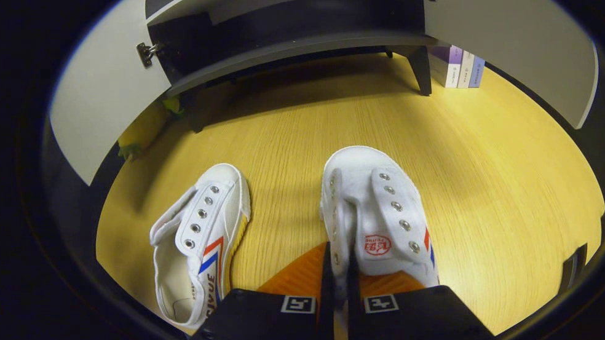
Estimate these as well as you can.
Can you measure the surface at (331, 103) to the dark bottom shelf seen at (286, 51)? Close to 0.134 meters.
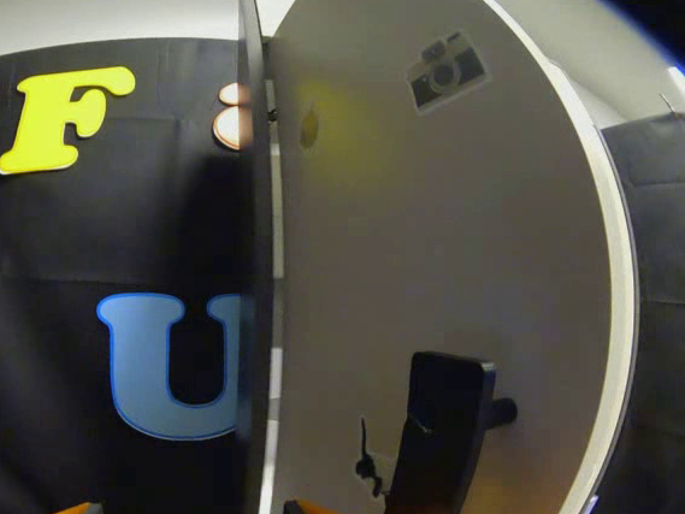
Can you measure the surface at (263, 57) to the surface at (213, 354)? Close to 0.528 meters.
